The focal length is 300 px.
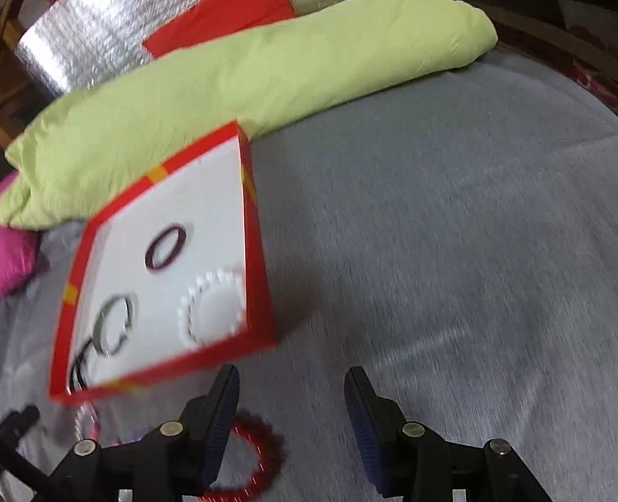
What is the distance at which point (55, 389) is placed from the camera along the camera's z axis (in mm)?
208

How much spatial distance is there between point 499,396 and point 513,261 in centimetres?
8.1

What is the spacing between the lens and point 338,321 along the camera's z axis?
17.0 centimetres

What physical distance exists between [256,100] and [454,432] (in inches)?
13.89

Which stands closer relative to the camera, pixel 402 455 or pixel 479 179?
pixel 402 455

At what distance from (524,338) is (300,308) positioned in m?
0.135

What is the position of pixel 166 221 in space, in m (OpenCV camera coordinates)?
(-0.152, -0.035, 0.298)

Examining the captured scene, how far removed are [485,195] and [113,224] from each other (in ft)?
1.449

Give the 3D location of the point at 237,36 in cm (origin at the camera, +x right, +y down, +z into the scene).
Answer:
(-8.5, -28.5, 31.3)

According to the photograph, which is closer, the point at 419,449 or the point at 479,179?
the point at 419,449

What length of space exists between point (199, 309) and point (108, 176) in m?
0.294

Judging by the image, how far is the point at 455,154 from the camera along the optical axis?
8.68 inches

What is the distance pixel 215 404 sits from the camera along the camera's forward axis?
0.083 meters

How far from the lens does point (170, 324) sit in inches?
8.37

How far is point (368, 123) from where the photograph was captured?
0.284 meters

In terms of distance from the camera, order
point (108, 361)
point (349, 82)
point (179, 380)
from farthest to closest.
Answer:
point (349, 82)
point (108, 361)
point (179, 380)

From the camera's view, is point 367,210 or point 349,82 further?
point 349,82

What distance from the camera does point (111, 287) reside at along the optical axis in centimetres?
27.9

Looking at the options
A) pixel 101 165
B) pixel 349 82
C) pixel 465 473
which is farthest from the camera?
pixel 101 165

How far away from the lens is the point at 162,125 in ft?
1.075

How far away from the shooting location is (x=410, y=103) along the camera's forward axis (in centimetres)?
28.5

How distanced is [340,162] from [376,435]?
0.227 metres

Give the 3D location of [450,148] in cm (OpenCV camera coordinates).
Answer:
(12.0, -9.0, 22.6)
